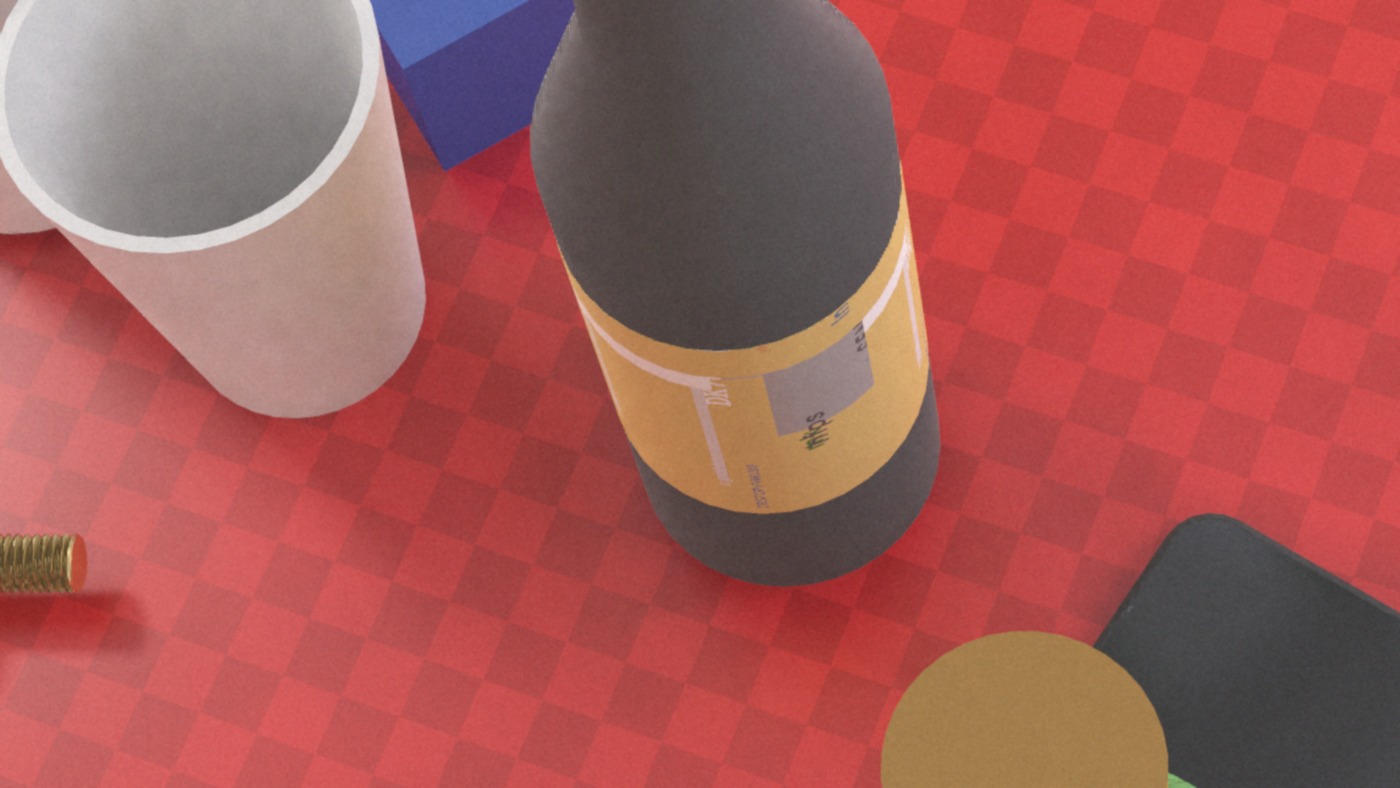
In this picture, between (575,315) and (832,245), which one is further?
(575,315)

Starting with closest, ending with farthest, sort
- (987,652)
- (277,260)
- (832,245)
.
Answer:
(987,652), (832,245), (277,260)

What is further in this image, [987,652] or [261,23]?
[261,23]

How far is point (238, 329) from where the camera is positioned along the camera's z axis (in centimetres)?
68.5

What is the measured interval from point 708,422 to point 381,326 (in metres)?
0.104

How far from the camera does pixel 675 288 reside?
587mm

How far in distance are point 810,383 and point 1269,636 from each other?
118 millimetres

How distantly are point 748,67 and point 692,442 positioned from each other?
112mm

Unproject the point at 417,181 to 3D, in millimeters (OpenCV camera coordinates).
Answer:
(-59, -44, 758)

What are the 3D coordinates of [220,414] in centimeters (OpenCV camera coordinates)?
(-9.8, 0.4, 74.2)

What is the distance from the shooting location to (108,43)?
2.265ft

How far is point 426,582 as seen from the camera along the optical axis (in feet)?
2.370

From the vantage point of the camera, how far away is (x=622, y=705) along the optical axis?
2.321 ft

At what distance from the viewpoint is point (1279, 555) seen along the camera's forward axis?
2.280 ft

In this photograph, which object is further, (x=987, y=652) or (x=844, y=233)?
(x=844, y=233)

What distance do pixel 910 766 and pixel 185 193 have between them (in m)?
0.383

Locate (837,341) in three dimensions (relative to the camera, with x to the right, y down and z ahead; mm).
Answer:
(23, -9, 619)

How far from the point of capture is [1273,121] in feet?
2.429

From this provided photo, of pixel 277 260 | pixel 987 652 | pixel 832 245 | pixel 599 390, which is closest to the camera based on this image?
pixel 987 652

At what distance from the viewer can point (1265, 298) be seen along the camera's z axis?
725 millimetres

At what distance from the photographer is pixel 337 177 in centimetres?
64.9

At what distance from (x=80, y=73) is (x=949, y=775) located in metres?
0.353

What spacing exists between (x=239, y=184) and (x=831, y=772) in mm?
173
